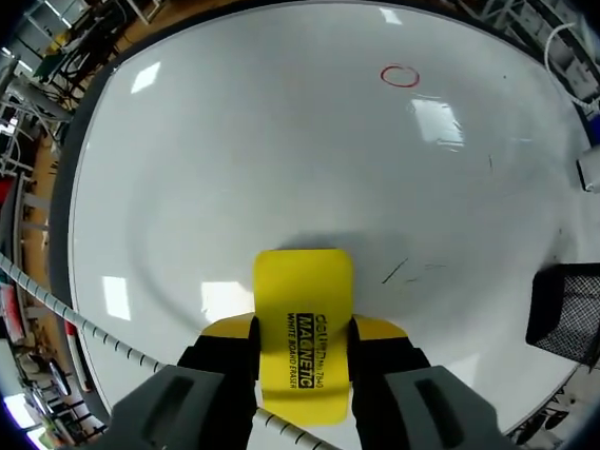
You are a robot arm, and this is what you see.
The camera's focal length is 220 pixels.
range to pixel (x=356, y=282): 5.1in
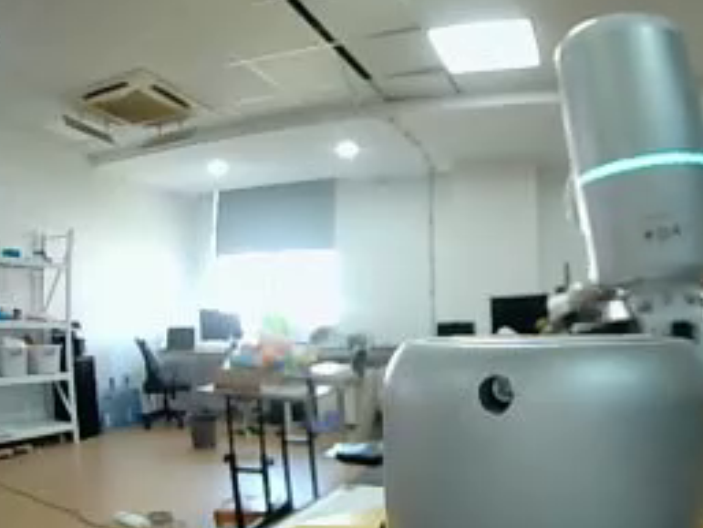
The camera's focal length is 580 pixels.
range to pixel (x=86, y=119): 175.1in
